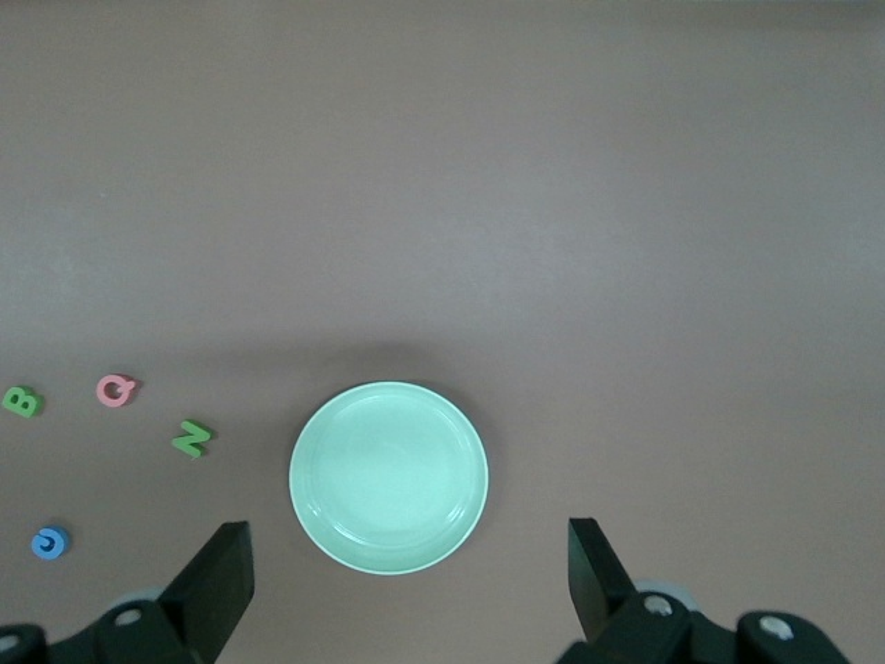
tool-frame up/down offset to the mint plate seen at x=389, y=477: 0.133 metres down.
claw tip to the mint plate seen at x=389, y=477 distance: 0.403 metres.
